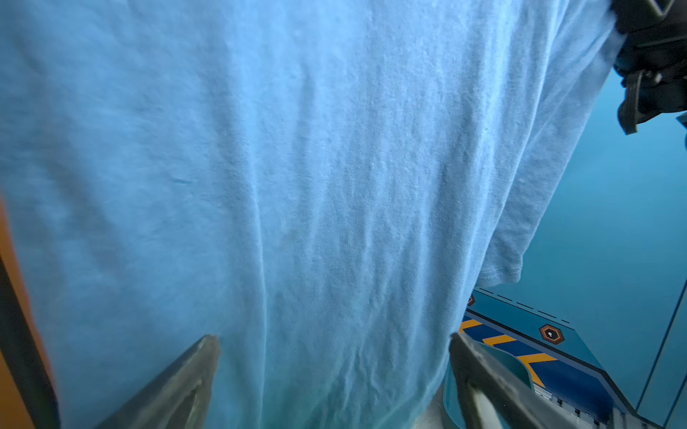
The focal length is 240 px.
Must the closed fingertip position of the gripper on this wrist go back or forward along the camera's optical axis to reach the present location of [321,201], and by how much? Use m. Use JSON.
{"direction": "forward", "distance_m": 0.047}

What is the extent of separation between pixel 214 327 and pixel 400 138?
0.14 metres

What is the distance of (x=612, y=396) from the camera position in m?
0.53

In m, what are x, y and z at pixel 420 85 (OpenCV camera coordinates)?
(0.050, -0.070, 0.142)

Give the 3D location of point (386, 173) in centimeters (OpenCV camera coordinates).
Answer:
(3.1, -2.2, 14.9)

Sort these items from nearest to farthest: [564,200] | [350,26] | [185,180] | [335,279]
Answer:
[185,180] → [350,26] → [335,279] → [564,200]

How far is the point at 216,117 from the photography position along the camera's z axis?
96 millimetres

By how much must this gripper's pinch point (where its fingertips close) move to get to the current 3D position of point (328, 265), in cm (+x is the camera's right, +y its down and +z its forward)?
(-0.5, -1.8, 5.6)

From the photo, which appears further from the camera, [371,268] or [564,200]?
[564,200]

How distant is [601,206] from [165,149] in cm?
74.2

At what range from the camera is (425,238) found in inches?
6.66

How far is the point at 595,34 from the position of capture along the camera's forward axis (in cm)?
19.0

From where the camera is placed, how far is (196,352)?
78 mm

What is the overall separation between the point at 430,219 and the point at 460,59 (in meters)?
0.10

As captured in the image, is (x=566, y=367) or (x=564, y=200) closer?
(x=564, y=200)

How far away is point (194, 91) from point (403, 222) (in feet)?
0.43

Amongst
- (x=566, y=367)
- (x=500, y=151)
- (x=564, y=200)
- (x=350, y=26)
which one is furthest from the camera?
(x=566, y=367)

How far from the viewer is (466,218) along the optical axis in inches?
6.74

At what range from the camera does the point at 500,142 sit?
0.18m

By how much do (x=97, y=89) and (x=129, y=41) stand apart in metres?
0.02

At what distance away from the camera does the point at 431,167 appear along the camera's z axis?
161 mm

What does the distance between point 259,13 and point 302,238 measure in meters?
0.10

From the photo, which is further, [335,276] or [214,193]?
[335,276]

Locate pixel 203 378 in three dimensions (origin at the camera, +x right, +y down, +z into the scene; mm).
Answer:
(-45, 53, 81)

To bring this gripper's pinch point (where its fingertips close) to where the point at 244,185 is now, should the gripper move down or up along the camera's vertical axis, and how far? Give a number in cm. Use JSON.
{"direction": "up", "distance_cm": 6.2}

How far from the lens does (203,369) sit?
0.08 meters

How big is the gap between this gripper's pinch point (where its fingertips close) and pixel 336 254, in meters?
0.06
